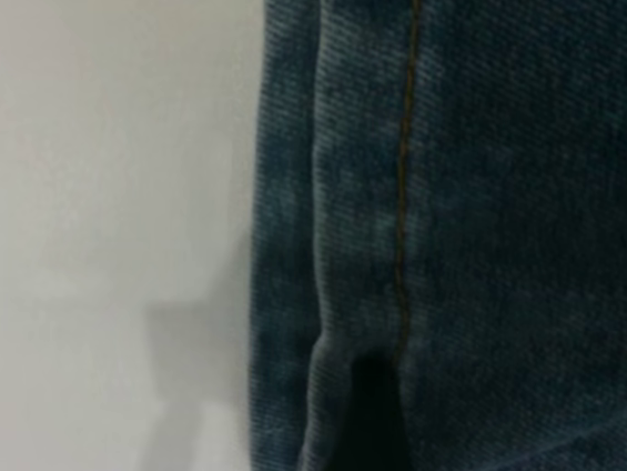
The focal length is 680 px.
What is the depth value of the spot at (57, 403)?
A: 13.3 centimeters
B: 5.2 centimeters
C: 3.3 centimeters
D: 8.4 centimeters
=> A
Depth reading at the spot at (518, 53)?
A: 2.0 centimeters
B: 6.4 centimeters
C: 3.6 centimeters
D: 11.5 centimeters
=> D
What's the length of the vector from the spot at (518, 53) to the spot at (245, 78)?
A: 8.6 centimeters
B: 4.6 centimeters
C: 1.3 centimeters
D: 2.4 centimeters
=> B
